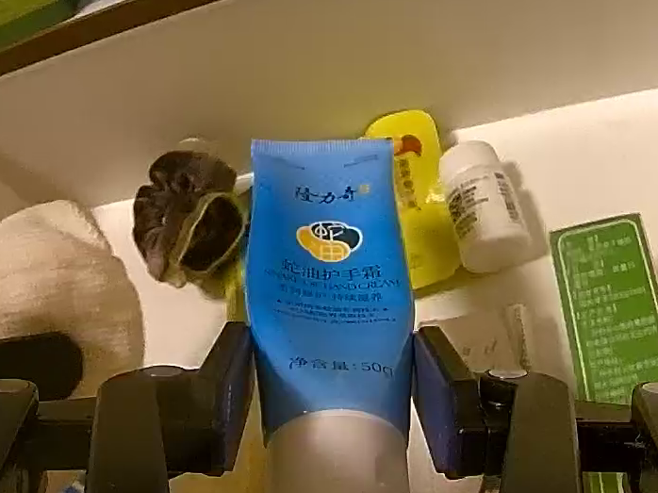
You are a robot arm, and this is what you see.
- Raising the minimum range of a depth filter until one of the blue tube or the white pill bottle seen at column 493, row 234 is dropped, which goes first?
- The blue tube
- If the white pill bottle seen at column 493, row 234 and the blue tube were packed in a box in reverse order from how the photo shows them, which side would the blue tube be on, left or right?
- Right
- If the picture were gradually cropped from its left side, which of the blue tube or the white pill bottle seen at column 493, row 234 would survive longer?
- The white pill bottle
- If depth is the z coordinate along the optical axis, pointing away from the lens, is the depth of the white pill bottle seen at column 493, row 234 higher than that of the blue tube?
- Yes
